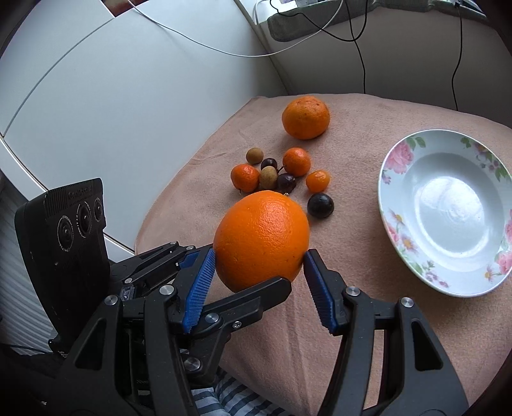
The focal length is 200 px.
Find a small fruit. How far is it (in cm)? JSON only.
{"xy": [244, 175], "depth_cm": 25.1}
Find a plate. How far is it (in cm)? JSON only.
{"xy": [424, 178], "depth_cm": 14.8}
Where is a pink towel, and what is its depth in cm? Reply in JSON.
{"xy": [285, 356], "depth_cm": 12.8}
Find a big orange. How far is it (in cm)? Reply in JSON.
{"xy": [262, 237], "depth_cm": 10.6}
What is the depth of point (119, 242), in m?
0.33
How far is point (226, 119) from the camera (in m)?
0.44
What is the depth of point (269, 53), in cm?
45.2
